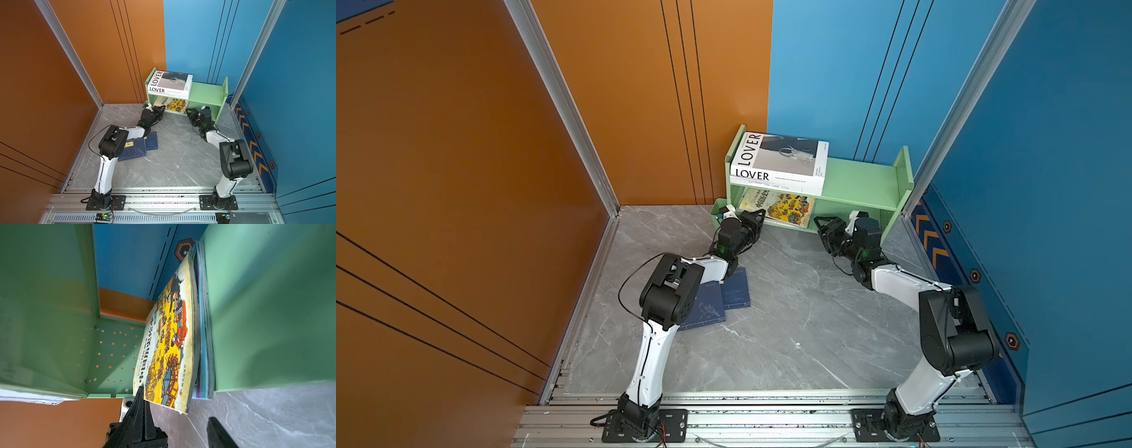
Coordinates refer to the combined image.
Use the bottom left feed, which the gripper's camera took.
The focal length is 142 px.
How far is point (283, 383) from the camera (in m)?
0.086
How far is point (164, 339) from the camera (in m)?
0.224
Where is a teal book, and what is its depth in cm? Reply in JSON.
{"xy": [204, 330], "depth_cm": 15.3}
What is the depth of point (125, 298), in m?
0.375
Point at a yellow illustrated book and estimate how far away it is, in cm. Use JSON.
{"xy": [169, 343], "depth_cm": 20.4}
